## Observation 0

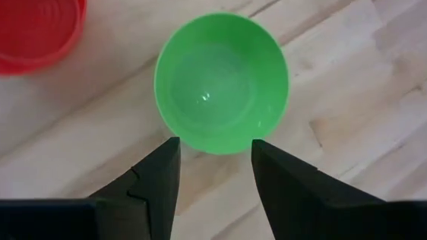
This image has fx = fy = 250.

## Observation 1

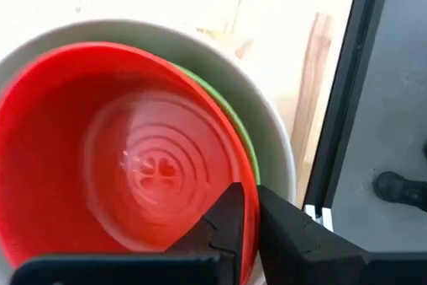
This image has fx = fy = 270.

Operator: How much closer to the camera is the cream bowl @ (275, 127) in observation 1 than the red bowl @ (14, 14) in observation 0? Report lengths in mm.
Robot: 88 mm
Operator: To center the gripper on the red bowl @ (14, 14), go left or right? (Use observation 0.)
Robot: left
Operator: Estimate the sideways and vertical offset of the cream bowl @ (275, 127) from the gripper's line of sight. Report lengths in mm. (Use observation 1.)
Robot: 14 mm to the right, 22 mm up
